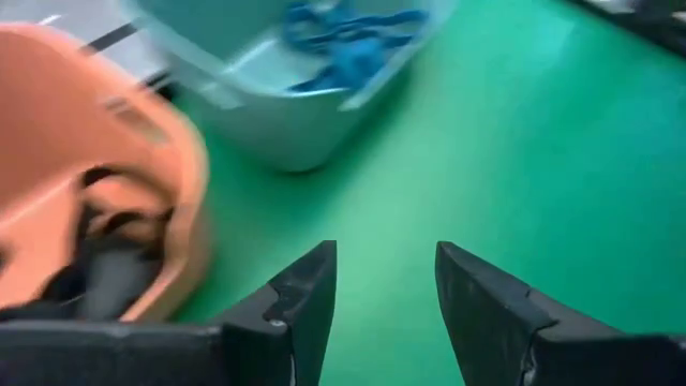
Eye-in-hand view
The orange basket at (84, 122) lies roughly 25 cm from the fingertips.
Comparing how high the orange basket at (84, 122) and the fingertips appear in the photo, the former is higher.
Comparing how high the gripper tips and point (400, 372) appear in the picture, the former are higher.
